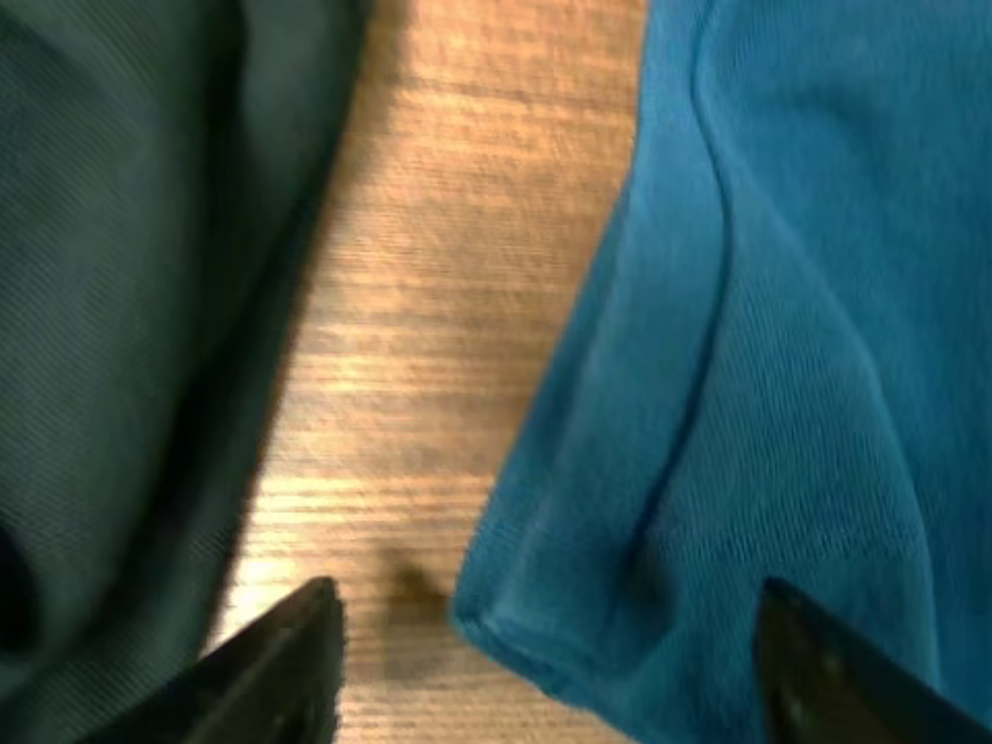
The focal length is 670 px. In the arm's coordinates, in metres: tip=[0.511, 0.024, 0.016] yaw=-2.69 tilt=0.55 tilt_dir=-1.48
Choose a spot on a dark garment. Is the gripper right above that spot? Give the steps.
Dark garment: pixel (114, 125)
Where the gripper would land: (534, 590)
Gap right in the picture ≈ -0.057 m
Gap up in the picture ≈ 0.063 m
Picture right, in the arm's axes = (cos(yaw), sin(yaw)) = (cos(-2.69), sin(-2.69)) = (-0.900, -0.436)
Picture up, in the arm's axes = (-sin(yaw), cos(yaw)) = (0.436, -0.900)
Move = gap right · picture right + gap up · picture up = -0.057 · (-0.900, -0.436) + 0.063 · (0.436, -0.900) = (0.079, -0.032) m
Target = tip + move = (0.511, 0.024) + (0.079, -0.032) = (0.590, -0.008) m
Distance to move = √(0.079² + (-0.032)²) = 0.085 m
Lined up (within 0.02 m)? 0.085 ≥ 0.02, so no
